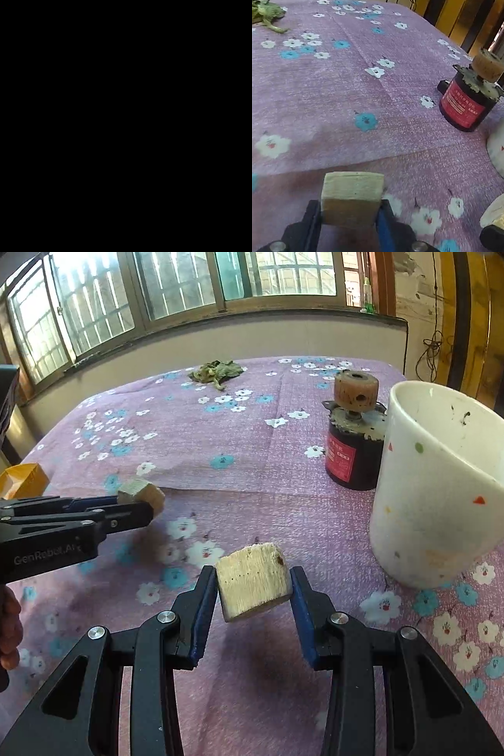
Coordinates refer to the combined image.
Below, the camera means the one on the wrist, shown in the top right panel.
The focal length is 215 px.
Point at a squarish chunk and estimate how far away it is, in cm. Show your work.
Location: (353, 201)
Edge pixels: (320, 196), (380, 203)
Size in the image = √((380 - 320)² + (203 - 196)²) = 60 px
Real size ≈ 3.2 cm
Distance = focal length × real size / size in the image = 215 × 3.2 / 60 = 11.5 cm
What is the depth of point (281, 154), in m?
0.160
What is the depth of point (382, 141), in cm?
18.9
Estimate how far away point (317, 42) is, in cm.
27.6
